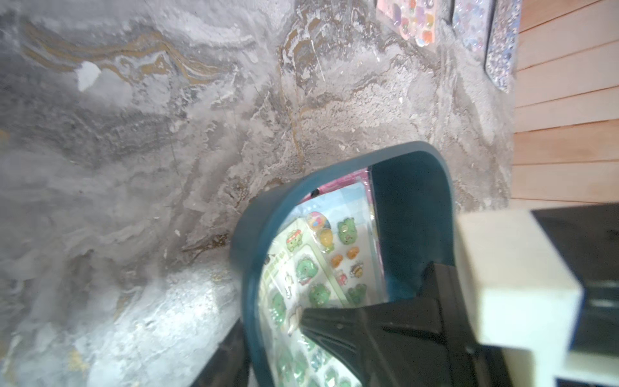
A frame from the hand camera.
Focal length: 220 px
What's the depth to the spot at pixel 332,196?

about 0.169 meters

Can you tell me whether the spot at pixel 560,198 or the spot at pixel 228,146 is closer to the camera?

the spot at pixel 228,146

Tell me the distance between the spot at pixel 228,146 and the spot at pixel 560,198.

about 0.629 meters

Need depth of the spot at pixel 220,225 from the camera.

about 0.134 meters

